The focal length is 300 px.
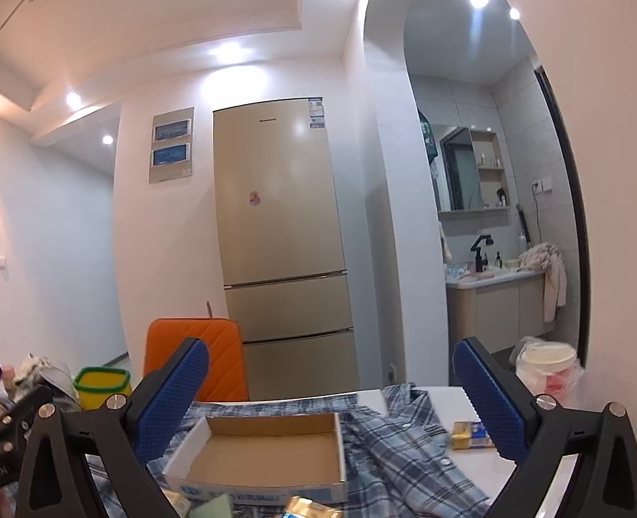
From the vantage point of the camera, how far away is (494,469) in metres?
0.257

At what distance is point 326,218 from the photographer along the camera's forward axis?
1.225 meters

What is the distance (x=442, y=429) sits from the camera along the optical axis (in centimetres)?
36.4

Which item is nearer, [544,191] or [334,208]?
[334,208]

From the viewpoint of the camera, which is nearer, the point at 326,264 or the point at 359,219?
the point at 326,264

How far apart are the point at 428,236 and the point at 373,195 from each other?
413mm

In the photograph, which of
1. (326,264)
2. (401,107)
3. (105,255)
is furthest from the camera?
(105,255)

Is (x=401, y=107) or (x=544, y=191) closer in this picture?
(x=401, y=107)

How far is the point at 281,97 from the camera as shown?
172.3cm

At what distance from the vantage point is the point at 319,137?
1.229 meters

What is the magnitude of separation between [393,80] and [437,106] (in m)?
0.680

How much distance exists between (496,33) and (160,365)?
2.437m

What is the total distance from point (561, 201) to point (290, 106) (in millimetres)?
1736

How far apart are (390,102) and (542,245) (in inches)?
49.39

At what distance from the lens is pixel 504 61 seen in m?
1.478

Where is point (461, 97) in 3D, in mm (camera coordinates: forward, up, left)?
(1814, 1241, -1085)

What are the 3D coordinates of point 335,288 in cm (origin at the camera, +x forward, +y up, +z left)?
(121.9, -12.2, -7.2)

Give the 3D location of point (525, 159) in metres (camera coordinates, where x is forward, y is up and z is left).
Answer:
(1.662, 0.725, -1.501)

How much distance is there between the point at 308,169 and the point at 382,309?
883mm

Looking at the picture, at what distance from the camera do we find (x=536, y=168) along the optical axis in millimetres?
1570

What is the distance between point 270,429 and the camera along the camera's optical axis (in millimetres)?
444

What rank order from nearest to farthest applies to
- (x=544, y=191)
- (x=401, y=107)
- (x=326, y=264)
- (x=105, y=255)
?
(x=326, y=264) < (x=401, y=107) < (x=544, y=191) < (x=105, y=255)

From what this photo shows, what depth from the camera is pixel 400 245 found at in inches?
51.91
